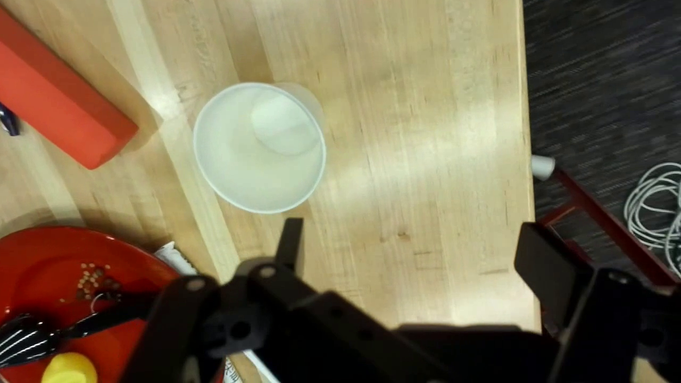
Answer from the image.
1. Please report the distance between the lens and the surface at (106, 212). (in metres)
0.35 metres.
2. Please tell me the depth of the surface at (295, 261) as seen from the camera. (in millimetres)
It's about 124 millimetres away.
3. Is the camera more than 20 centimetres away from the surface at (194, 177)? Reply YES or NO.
YES
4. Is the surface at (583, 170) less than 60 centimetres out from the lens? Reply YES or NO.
NO
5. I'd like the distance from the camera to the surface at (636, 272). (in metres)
1.49 metres, roughly.
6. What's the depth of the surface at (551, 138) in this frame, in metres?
Its depth is about 1.31 metres.
